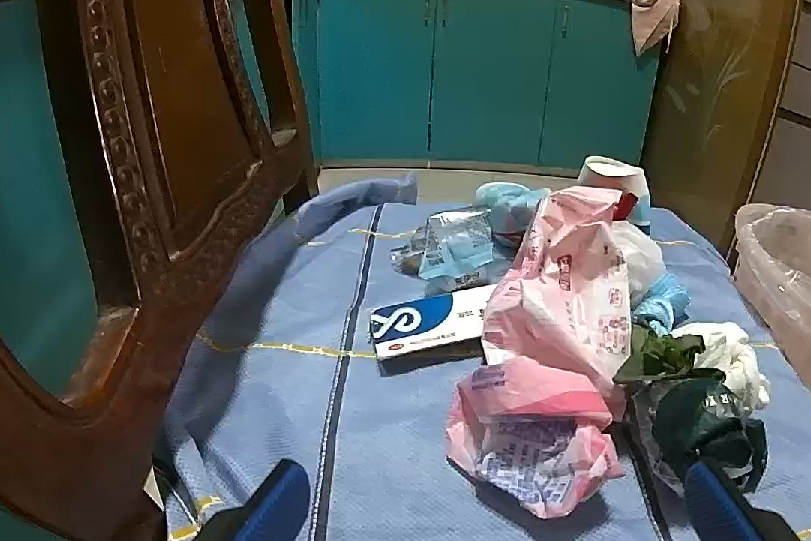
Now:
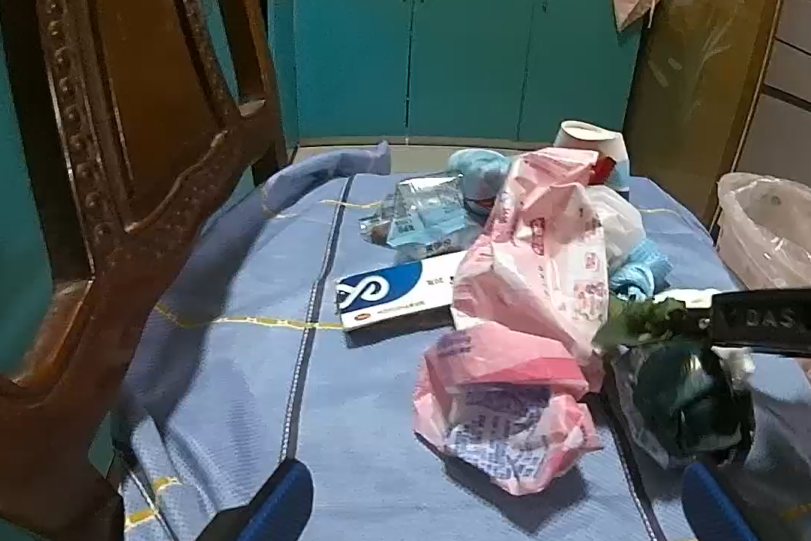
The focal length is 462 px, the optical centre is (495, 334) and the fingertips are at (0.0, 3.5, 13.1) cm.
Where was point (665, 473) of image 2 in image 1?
[681, 501]
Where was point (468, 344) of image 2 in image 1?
[502, 378]
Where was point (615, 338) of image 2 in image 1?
[636, 375]
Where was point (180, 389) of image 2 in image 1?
[218, 412]
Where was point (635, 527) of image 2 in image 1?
out of view
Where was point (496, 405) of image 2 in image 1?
[527, 434]
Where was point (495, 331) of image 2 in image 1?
[527, 366]
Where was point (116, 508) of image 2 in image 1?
[159, 524]
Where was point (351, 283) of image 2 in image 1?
[384, 313]
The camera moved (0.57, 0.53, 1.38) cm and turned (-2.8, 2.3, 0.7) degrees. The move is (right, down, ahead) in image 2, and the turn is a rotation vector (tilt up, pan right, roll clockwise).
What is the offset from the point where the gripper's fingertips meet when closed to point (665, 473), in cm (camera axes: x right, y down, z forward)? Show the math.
Same point in image 1: (681, 501)
Lens distortion: too large to triangulate
Estimated depth ≈ 20.9 cm
Right of the camera ≈ 8.4 cm
Down from the camera ≈ 6.8 cm
From the fingertips = (right, down, depth) - fingertips = (8.4, 6.8, 20.9) - (0.0, 3.5, 13.1) = (8.4, 3.3, 7.8) cm
Would closing now pinch that exact spot? no
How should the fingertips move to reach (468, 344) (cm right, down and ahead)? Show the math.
Same point in image 1: (502, 378)
Lens distortion: small
With the camera's turn undone = (502, 378) rotated by (2.8, -2.3, -0.7) degrees = (484, 355)
Disparity in x = 484 - 468 = 16 px
Pixels from centre = 484 - 495 = -11 px
Depth = (focal length · move right - pixels from centre · move ahead) / disparity = (462 · 0.57 - (-11) · 1.38) / 16 = (263.34 - (-15.18)) / 16 = 278.52 / 16 = 17.4 cm
Right of the camera = (x - centre x) · depth / focal length = (468 - 495) · 17.4 / 462 = -1.0 cm
Down from the camera = (y - centre y) · depth / focal length = (344 - 334) · 17.4 / 462 = 0.4 cm
From the fingertips = (right, down, depth) - fingertips = (-1.0, 0.4, 17.4) - (0.0, 3.5, 13.1) = (-1.0, -3.1, 4.3) cm
Would closing now pinch that exact spot? no
